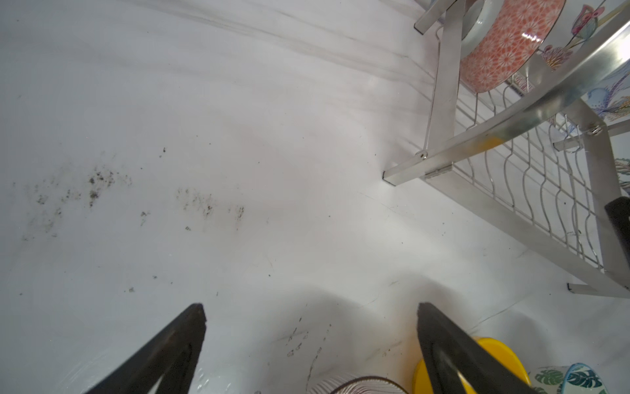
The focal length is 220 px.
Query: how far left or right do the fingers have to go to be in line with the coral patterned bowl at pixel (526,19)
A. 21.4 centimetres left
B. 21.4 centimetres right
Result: B.
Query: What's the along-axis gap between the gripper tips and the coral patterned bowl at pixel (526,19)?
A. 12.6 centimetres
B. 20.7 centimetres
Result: B.
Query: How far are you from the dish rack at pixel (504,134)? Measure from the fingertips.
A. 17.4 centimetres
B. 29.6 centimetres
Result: A.
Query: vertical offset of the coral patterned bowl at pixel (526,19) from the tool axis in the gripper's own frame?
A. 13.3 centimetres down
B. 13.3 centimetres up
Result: B.
